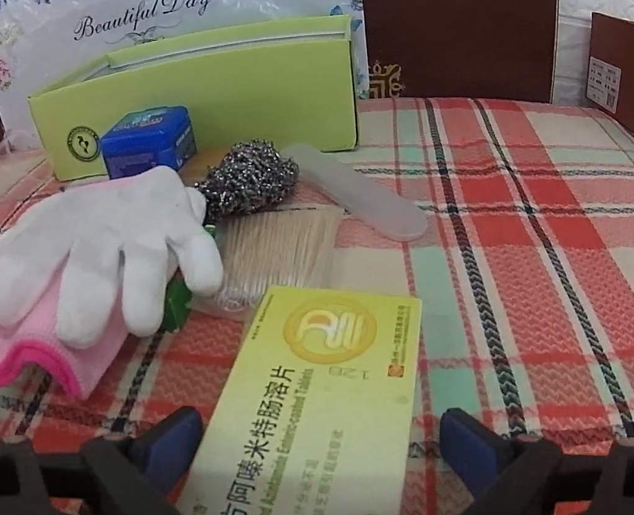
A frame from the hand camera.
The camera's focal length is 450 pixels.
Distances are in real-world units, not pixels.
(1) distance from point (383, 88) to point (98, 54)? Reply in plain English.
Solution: It's about 12.9 inches.
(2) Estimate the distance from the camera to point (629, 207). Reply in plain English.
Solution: Roughly 10.4 inches from the viewpoint.
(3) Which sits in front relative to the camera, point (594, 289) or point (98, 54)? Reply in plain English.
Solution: Point (594, 289) is in front.
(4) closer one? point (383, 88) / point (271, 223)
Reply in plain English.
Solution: That's point (271, 223).
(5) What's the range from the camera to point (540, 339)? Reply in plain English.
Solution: Somewhere near 7.2 inches.
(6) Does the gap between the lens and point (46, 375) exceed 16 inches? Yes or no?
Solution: No
